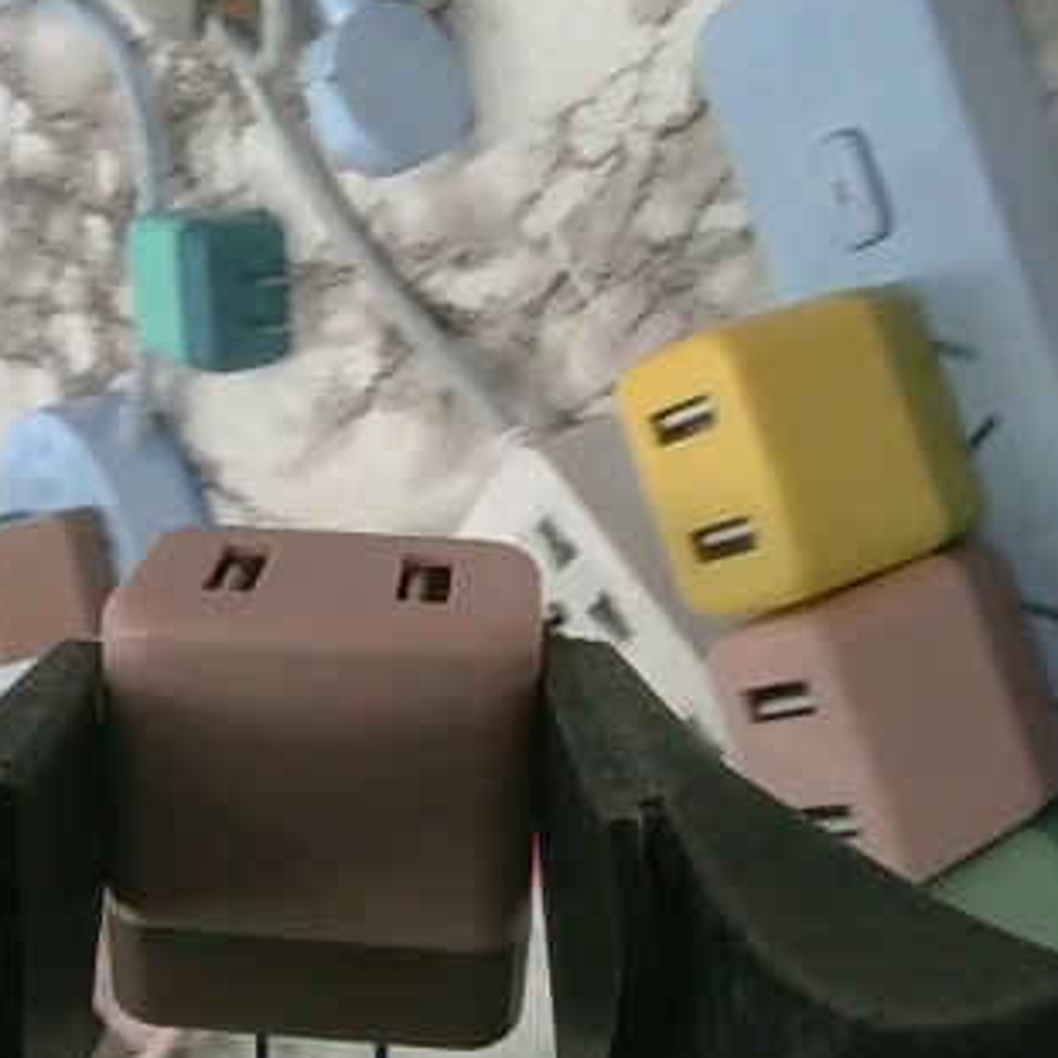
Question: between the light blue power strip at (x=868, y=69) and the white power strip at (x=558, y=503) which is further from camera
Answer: the white power strip

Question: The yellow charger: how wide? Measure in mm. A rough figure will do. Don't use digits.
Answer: fifty millimetres

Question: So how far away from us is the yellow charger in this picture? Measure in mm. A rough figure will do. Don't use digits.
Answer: two hundred four millimetres

